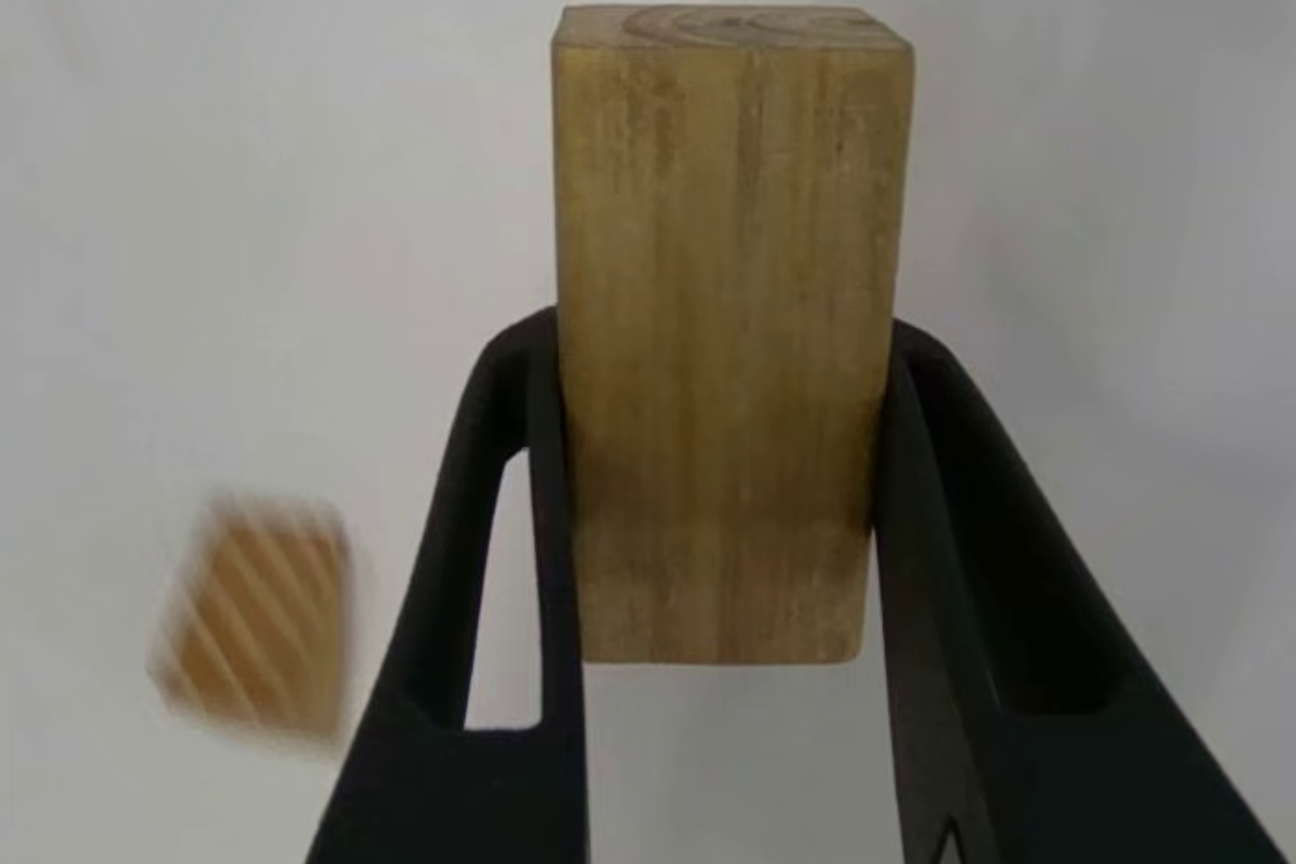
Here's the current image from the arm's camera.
Moving the arched building blocks at column 730, row 334 over to the triangular building blocks at column 257, row 617 requires a horizontal shift in the frame to the left.
Judged by distance to the camera, the arched building blocks at column 730, row 334 versus the triangular building blocks at column 257, row 617 is closer.
The triangular building blocks at column 257, row 617 is the target; the vertical direction the arched building blocks at column 730, row 334 needs to travel in the image is down.
